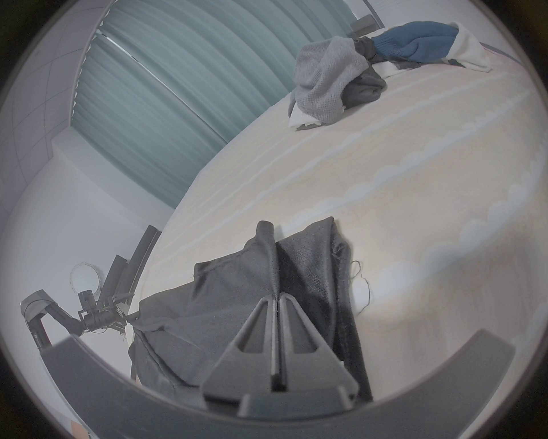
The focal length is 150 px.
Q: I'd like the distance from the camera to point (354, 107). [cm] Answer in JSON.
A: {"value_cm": 18.8}
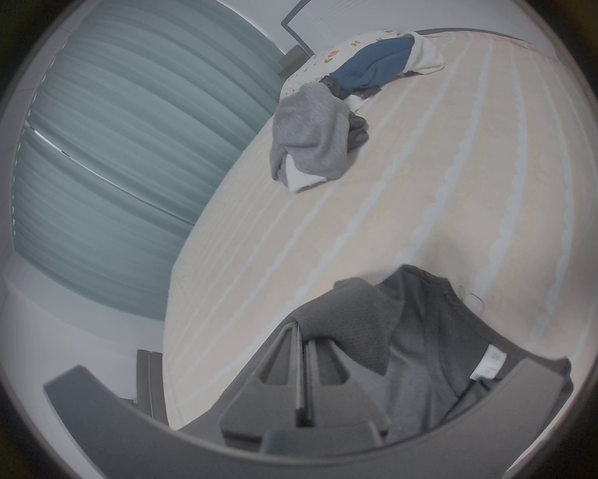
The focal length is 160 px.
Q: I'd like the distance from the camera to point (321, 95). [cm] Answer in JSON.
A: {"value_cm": 21.0}
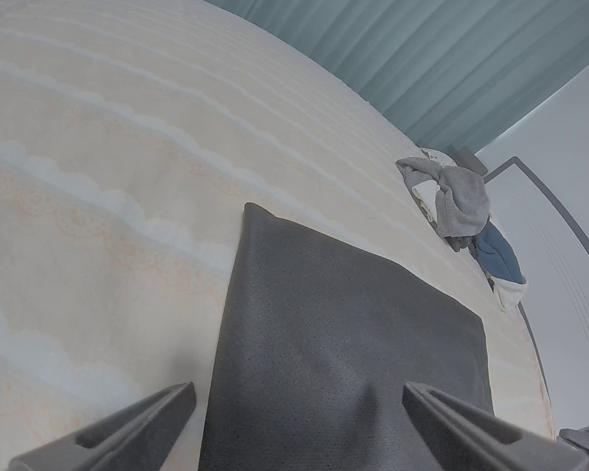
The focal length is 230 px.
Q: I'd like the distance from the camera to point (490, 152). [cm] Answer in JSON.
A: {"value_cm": 133.5}
